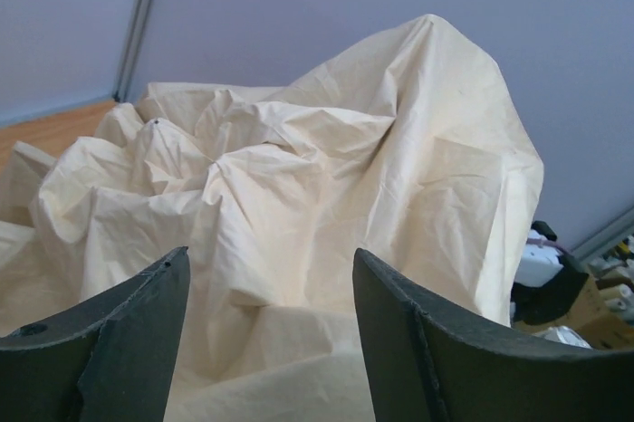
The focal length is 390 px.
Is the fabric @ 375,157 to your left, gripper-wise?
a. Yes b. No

b

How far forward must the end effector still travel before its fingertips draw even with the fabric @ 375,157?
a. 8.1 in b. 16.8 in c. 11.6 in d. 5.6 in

d

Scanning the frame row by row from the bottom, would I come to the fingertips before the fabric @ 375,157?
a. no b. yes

b

